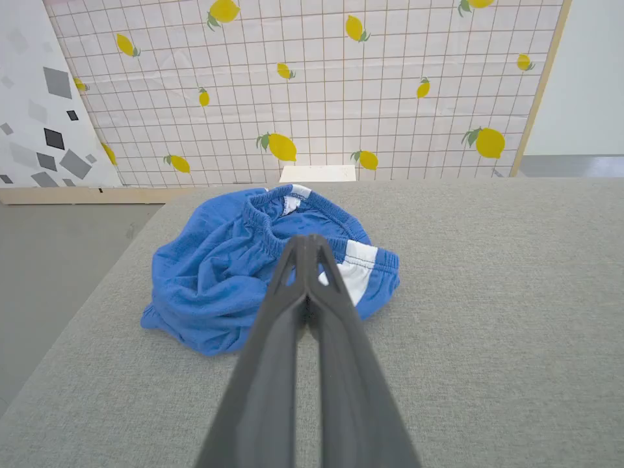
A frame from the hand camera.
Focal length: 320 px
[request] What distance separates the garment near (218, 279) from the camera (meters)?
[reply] The depth is 0.250 meters.
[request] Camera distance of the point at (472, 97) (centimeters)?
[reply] Roughly 82.0 centimeters.
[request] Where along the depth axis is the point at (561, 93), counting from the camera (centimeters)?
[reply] It's 96.4 centimeters away.
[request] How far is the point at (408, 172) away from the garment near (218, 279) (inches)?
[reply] Looks like 32.2 inches.
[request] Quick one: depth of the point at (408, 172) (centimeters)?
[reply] I'd say 95.2 centimeters.
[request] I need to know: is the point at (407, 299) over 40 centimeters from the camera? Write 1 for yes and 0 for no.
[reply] 0
